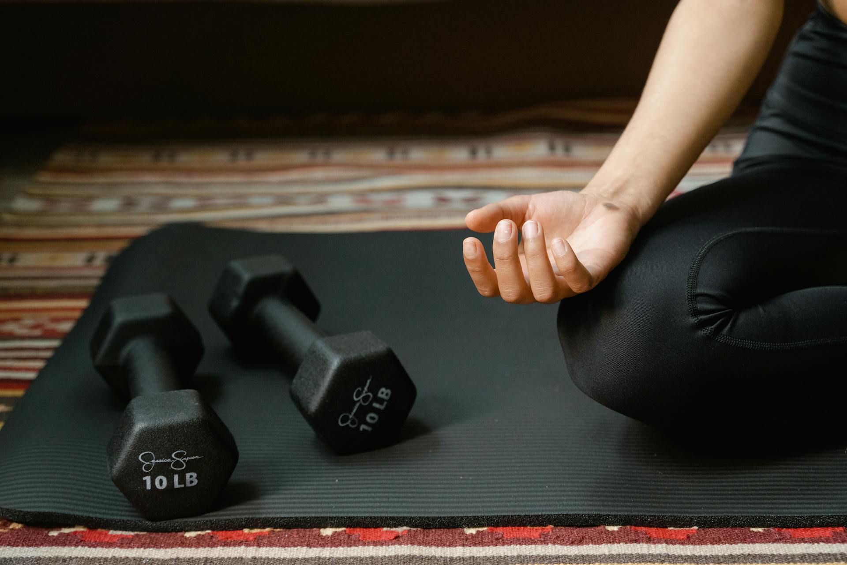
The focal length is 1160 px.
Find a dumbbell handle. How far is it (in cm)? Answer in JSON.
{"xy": [286, 328], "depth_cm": 94.7}
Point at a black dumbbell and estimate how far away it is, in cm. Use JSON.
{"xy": [160, 409], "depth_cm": 80.6}
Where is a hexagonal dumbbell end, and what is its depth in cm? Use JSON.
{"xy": [171, 454], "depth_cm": 79.2}
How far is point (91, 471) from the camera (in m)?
0.85
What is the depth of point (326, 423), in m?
0.85
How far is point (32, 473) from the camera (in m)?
0.85
